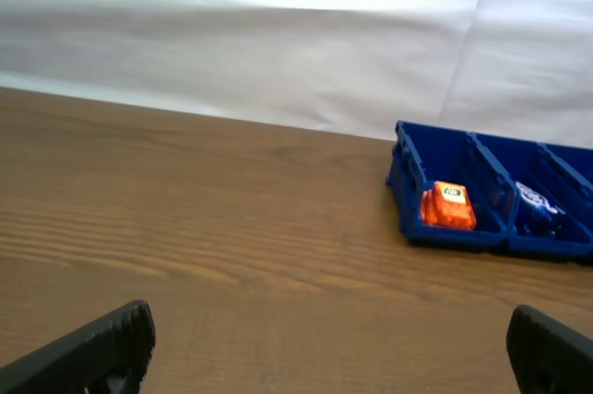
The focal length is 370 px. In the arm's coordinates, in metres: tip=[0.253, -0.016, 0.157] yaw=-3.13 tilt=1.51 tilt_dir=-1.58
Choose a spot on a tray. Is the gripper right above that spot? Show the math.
Tray: pixel (586, 199)
Going straight down, the gripper lands: below the image
Error right in the image: about 0.283 m
Error up in the image: about 0.284 m
Image right, in the arm's axes = (cos(yaw), sin(yaw)) = (cos(-3.13), sin(-3.13)) = (-1.000, -0.012)
Image up, in the arm's axes = (-sin(yaw), cos(yaw)) = (0.012, -1.000)
Move = error right * image right + error up * image up = 0.283 * (-1.000, -0.012) + 0.284 * (0.012, -1.000) = (-0.280, -0.287) m
New position = tip + move = (0.253, -0.016) + (-0.280, -0.287) = (-0.027, -0.303) m
Distance to move = sqrt((-0.280)^2 + (-0.287)^2) = 0.401 m
Lined up (within 0.02 m)? 0.401 >= 0.02, so no
